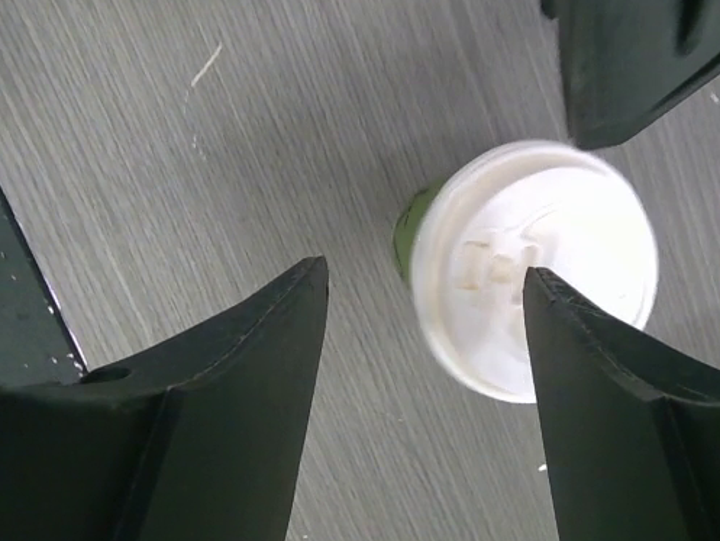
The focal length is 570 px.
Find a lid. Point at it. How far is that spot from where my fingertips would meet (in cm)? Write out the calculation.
Where the fingertips would meet: pixel (423, 280), depth ≈ 14.9 cm
Lid: pixel (536, 203), depth ≈ 18.0 cm
Forward = object depth - fingertip depth = 18.0 - 14.9 = 3.1 cm
Right of the fingertips ≈ 3.5 cm
Down from the fingertips ≈ -2.0 cm
Total distance = √(forward² + right² + down²) = √(3.1² + 3.5² + (-2.0)²) = 5.1 cm
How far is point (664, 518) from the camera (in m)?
0.066
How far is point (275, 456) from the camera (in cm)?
10.3
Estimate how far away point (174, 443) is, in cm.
6.3
